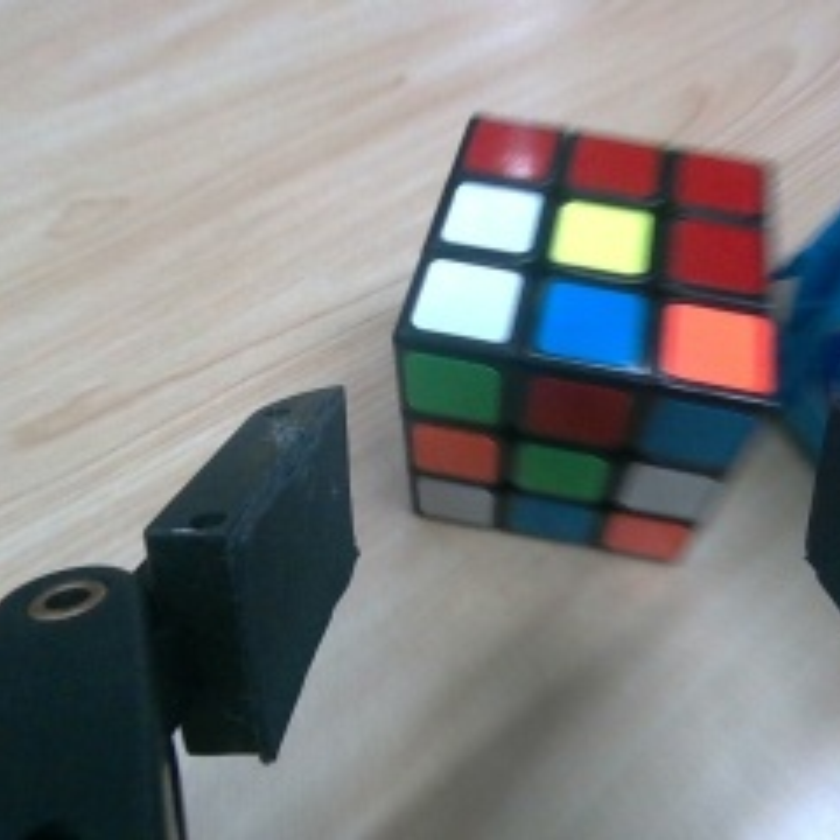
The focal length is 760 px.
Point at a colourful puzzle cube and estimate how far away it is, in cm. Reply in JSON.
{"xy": [589, 334], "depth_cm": 11.2}
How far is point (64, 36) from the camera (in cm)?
23.8
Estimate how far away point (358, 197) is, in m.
0.21
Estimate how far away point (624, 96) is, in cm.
23.9
